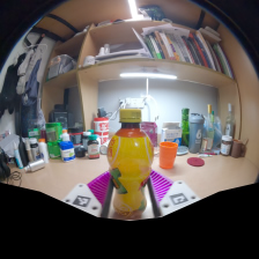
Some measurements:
please estimate depth for pixel 81,177
Answer in centimeters.
=> 28.1 centimeters.
Report the depth value at pixel 197,101. Answer in centimeters.
=> 70.9 centimeters.
How far is pixel 131,198 from the orange cup located at 169,154? Answer in centimeters.
=> 27.2 centimeters.
The orange cup located at 169,154 is it farther from camera than pixel 123,158? Reply YES or NO.
=> YES.
Give the depth of pixel 103,181 relative to the camera. Answer in centimeters.
=> 10.7 centimeters.
